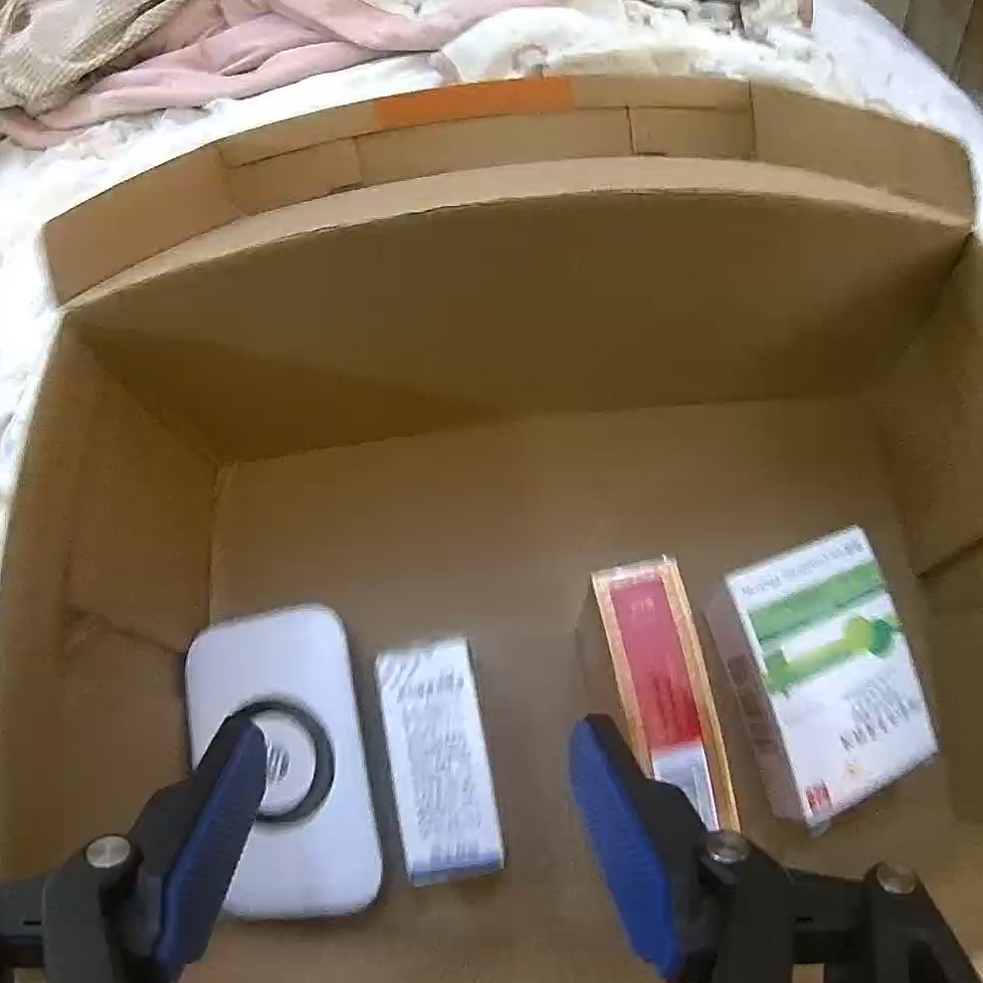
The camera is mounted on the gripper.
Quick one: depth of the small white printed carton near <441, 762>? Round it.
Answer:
17 cm or so.
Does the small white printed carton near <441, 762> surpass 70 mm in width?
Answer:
nope
